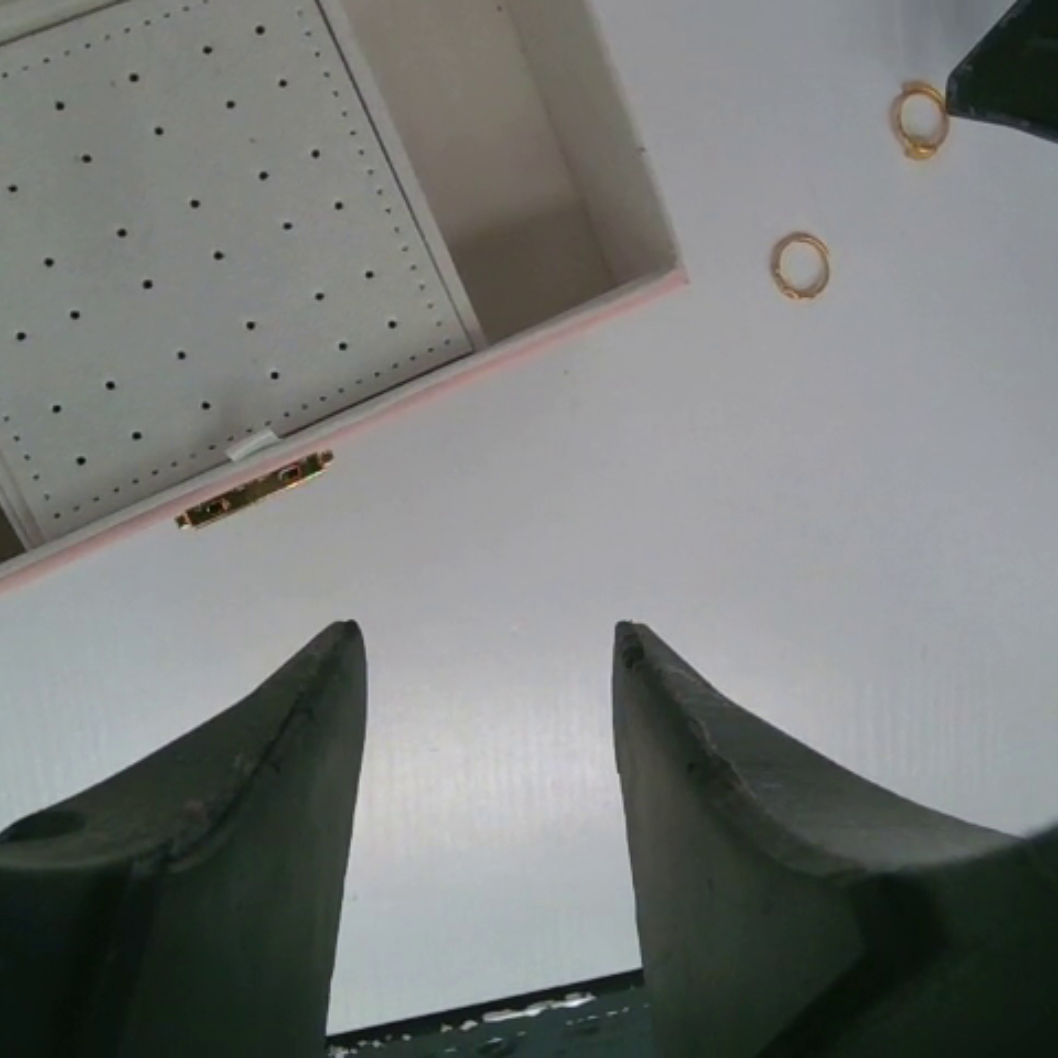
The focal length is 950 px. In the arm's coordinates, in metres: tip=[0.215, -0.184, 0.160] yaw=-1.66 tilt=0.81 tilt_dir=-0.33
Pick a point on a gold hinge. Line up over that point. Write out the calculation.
Gold hinge: at (314, 463)
Where the gripper would land: (375, 543)
Gap right in the image ≈ -0.021 m
Gap up in the image ≈ 0.026 m
Image right, in the arm's axes = (cos(yaw), sin(yaw)) = (cos(-1.66), sin(-1.66)) = (-0.089, -0.996)
Image up, in the arm's axes = (-sin(yaw), cos(yaw)) = (0.996, -0.089)
Move = gap right × image right + gap up × image up = -0.021 × (-0.089, -0.996) + 0.026 × (0.996, -0.089) = (0.028, 0.019) m
Goal = tip + move = (0.215, -0.184) + (0.028, 0.019) = (0.243, -0.165) m
Length of the move = √(0.028² + 0.019²) = 0.034 m
Lined up already (within 0.02 m)? 0.034 ≥ 0.02, so no
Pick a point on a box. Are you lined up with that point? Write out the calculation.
Box: at (1, 298)
Where the gripper would land: (375, 543)
Gap right in the image ≈ -0.085 m
Gap up in the image ≈ 0.062 m
Image right, in the arm's axes = (cos(yaw), sin(yaw)) = (cos(-1.66), sin(-1.66)) = (-0.089, -0.996)
Image up, in the arm's axes = (-sin(yaw), cos(yaw)) = (0.996, -0.089)
Move = gap right × image right + gap up × image up = -0.085 × (-0.089, -0.996) + 0.062 × (0.996, -0.089) = (0.069, 0.079) m
Goal = tip + move = (0.215, -0.184) + (0.069, 0.079) = (0.284, -0.105) m
Length of the move = √(0.069² + 0.079²) = 0.105 m
Lined up (within 0.02 m)? 0.105 ≥ 0.02, so no
